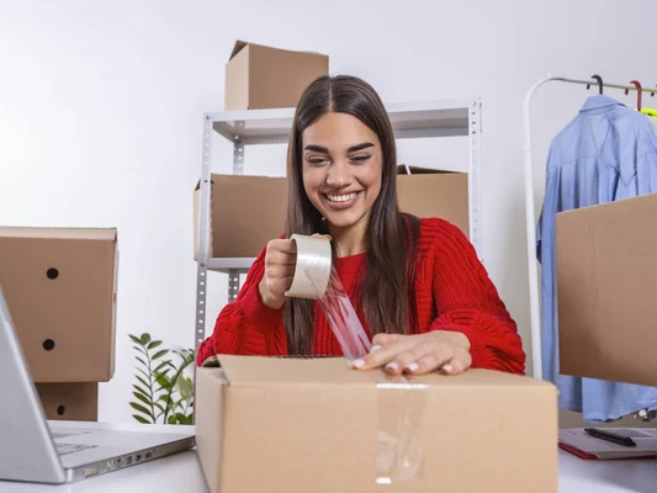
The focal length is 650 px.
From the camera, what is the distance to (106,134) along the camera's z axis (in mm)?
2626

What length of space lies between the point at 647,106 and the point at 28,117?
2392mm

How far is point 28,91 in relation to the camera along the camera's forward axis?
8.72 ft

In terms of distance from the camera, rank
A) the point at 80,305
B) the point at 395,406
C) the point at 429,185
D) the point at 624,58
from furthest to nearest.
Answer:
the point at 624,58
the point at 429,185
the point at 80,305
the point at 395,406

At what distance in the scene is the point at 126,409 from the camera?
8.28 feet

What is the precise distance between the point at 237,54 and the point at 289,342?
3.87 ft

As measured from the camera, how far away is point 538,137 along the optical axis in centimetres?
237

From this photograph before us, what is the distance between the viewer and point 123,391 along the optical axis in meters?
2.54

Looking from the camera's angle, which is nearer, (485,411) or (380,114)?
(485,411)

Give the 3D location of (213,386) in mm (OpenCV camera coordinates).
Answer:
(-81, 99, 461)

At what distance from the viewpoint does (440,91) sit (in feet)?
8.09

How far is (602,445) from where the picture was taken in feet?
2.41

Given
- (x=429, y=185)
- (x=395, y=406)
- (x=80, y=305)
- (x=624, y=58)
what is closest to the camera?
(x=395, y=406)

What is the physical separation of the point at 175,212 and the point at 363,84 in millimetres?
1561

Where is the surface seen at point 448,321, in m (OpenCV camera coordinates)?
(0.16, 0.10, 0.85)

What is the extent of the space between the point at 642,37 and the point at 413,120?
1096 mm

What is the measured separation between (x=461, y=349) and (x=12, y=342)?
0.36 metres

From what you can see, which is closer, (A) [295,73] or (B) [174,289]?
(A) [295,73]

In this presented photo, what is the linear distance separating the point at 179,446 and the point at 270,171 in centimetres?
185

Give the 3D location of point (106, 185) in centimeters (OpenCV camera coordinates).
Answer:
(-88, -24, 260)

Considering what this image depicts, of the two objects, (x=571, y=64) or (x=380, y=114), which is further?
(x=571, y=64)

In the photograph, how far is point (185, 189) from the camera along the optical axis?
2575mm

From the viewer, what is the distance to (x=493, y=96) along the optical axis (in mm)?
2423
